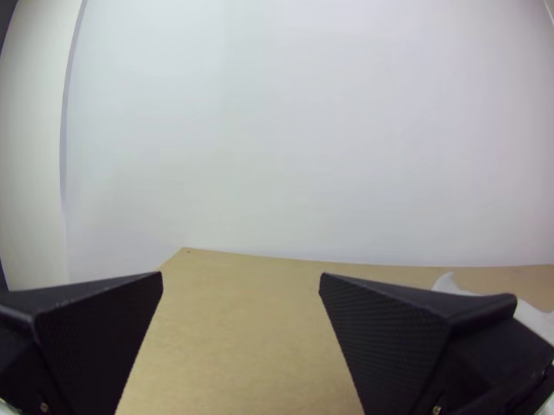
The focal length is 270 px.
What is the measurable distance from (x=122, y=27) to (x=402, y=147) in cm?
77.9

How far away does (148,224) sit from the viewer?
57.8 centimetres

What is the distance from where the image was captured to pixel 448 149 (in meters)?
0.529

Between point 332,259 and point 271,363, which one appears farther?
point 332,259

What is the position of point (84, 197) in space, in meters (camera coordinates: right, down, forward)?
(-0.511, -0.028, 0.576)

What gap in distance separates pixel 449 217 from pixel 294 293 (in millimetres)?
435

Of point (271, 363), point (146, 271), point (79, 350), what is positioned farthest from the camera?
point (146, 271)

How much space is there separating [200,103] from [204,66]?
0.299ft

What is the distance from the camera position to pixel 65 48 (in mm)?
529

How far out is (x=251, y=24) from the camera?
50.6cm

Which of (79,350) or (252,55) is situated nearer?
(79,350)

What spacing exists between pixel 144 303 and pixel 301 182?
489mm

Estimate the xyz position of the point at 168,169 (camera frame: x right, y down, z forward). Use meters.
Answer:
(-0.242, -0.087, 0.557)

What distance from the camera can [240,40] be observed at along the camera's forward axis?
1.681ft

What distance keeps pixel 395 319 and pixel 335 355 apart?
256mm

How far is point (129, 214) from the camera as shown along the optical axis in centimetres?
57.6

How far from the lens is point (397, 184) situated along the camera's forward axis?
547 mm

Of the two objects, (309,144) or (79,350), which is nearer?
(79,350)

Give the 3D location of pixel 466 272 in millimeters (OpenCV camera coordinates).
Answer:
(478, 156, 522)

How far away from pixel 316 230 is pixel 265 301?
0.226m

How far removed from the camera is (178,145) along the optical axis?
54.9cm

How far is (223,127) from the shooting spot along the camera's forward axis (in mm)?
541

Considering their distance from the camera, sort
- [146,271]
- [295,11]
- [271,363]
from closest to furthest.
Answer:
[271,363] → [295,11] → [146,271]
